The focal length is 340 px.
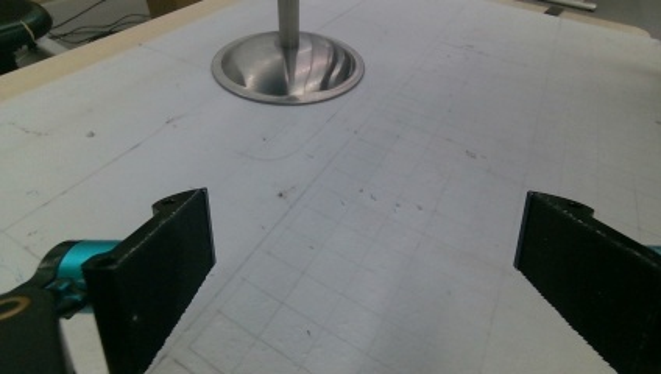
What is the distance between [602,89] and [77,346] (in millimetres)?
480

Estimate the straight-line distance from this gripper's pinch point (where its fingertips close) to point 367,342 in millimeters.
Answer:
77

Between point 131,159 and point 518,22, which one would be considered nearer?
point 131,159

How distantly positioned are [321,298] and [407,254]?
0.06 meters

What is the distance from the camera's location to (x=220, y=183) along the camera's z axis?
0.724ft

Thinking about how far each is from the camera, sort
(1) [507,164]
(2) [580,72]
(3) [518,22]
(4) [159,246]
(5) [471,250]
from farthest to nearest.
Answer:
(3) [518,22] → (2) [580,72] → (1) [507,164] → (5) [471,250] → (4) [159,246]

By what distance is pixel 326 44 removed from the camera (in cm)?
36.7

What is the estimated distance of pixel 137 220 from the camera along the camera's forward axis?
194mm

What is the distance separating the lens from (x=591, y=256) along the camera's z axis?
2.81 inches

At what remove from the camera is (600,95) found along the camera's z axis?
344 mm

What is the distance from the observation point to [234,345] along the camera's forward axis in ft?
0.49

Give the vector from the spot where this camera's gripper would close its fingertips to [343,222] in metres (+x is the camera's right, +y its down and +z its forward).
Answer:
(-0.002, 0.014, 0.092)

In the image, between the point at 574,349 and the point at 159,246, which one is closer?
the point at 159,246

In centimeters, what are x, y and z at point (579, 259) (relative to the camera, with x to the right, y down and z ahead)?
(5.5, 1.6, 7.4)

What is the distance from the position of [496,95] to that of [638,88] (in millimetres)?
173

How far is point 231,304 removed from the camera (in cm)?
16.4

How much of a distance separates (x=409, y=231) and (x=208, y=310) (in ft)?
0.39

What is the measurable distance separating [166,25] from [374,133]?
0.30 m

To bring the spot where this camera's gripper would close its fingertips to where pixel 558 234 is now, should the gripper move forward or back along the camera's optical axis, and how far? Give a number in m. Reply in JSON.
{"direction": "back", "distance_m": 0.033}

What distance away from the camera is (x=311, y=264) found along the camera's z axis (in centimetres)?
18.3

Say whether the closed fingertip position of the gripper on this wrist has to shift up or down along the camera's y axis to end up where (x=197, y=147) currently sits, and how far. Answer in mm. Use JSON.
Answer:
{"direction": "up", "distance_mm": 36}

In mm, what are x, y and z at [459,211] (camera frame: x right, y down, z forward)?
(83, 15, 218)

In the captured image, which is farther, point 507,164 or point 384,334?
point 507,164

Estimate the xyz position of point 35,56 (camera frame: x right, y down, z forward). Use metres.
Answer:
(-0.766, -0.338, 0.871)

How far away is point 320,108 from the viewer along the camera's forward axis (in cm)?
29.2

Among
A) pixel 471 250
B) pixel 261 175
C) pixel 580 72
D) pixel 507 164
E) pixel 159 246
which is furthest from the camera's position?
pixel 580 72
